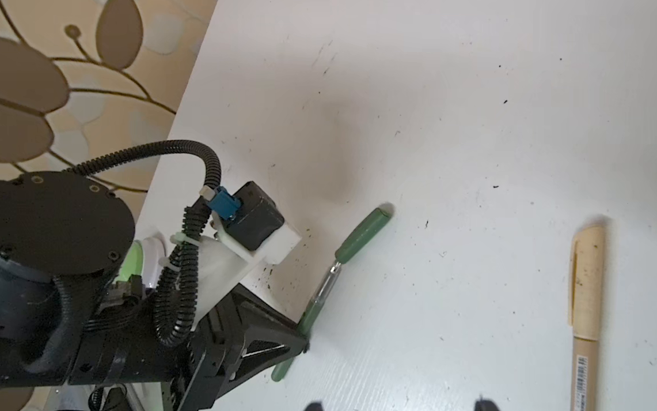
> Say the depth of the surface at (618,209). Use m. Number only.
0.194
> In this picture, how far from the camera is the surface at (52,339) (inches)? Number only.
8.9
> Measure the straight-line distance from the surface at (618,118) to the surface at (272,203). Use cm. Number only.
22.2
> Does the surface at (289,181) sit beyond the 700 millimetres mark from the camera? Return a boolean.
false
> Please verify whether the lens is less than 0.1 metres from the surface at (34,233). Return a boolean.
false
